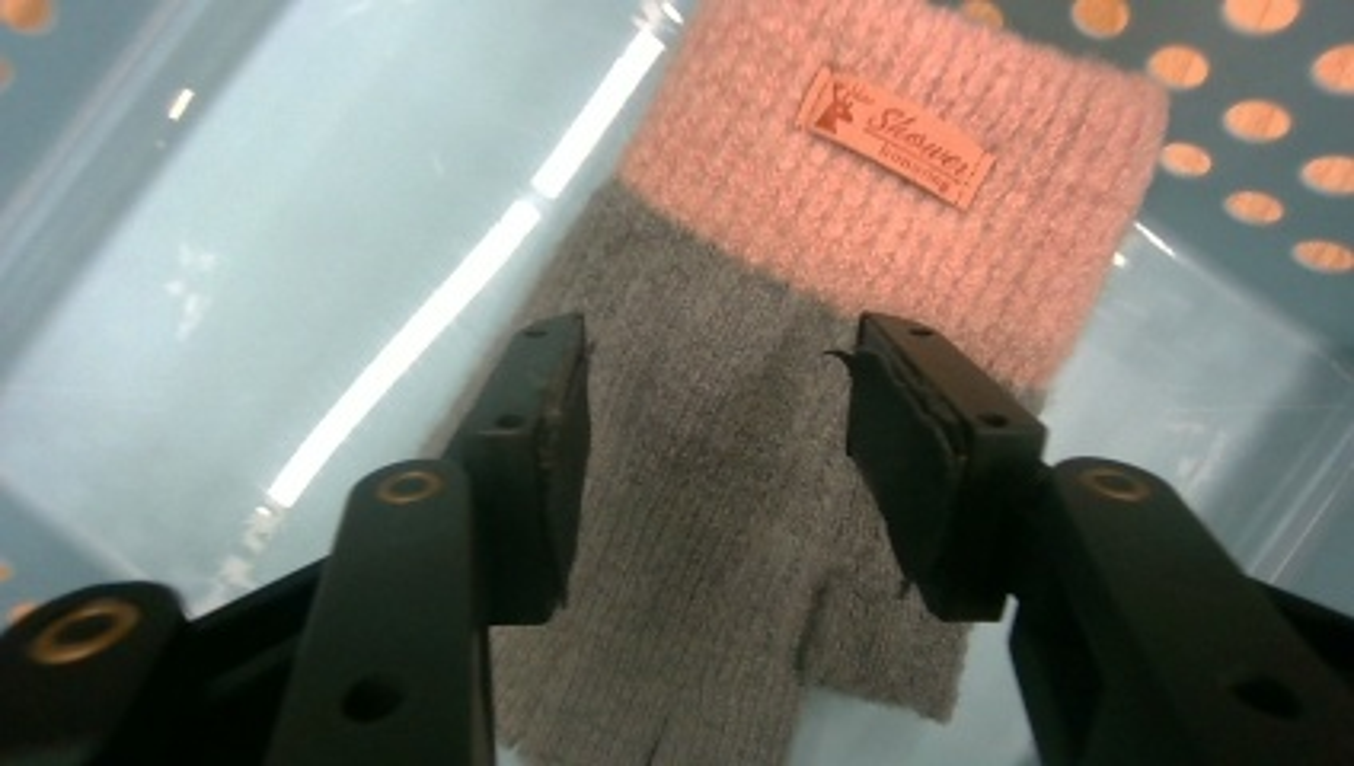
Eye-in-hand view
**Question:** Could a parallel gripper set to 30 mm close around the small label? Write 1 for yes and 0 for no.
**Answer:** 1

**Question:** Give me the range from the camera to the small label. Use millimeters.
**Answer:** 141

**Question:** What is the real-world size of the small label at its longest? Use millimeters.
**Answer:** 40

